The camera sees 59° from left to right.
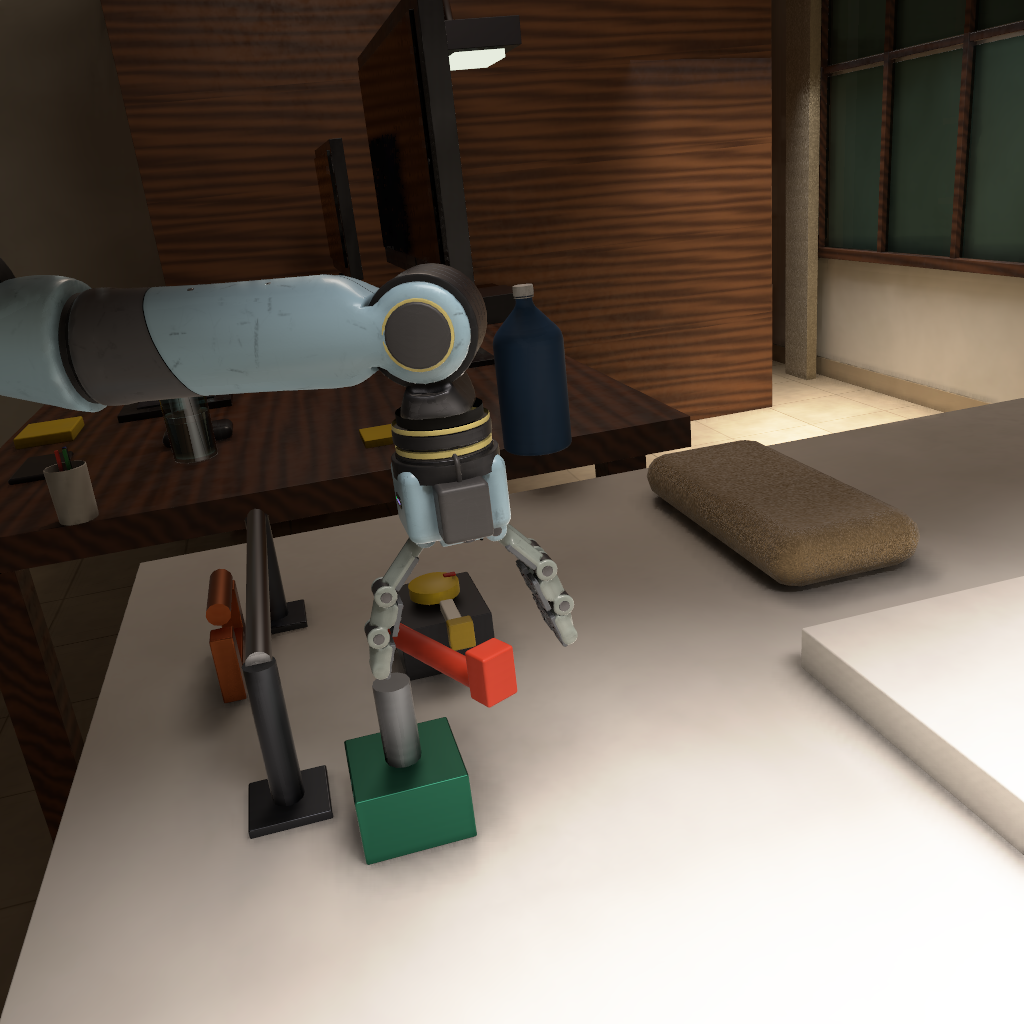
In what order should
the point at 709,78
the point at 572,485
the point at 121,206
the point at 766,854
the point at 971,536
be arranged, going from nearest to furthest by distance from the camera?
1. the point at 766,854
2. the point at 971,536
3. the point at 572,485
4. the point at 709,78
5. the point at 121,206

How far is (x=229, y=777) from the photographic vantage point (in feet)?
2.767

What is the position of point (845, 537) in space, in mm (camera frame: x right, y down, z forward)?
(390, 30, 1064)

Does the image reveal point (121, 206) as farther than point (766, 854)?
Yes

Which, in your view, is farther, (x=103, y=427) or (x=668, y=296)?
(x=668, y=296)

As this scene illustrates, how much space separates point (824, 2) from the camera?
441.9cm

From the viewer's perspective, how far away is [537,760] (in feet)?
2.689

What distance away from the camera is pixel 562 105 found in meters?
3.873

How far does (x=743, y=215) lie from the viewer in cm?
423.9

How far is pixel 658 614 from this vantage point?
1057mm

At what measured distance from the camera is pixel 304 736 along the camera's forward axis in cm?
89.5

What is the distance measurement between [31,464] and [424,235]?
0.977 metres

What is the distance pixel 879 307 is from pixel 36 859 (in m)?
4.235

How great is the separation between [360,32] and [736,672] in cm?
346.0

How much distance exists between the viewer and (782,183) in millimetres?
5155

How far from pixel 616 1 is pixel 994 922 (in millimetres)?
4000

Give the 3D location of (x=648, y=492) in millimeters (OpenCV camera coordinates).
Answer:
(217, -31, 1446)

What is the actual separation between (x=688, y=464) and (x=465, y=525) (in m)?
0.835

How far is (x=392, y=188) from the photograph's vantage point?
2.446 meters

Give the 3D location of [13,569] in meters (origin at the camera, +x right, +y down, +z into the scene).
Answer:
(-0.800, 0.092, 1.461)

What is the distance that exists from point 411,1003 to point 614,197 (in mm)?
3902

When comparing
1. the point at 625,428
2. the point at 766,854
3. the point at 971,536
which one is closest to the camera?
the point at 766,854

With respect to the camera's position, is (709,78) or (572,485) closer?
(572,485)
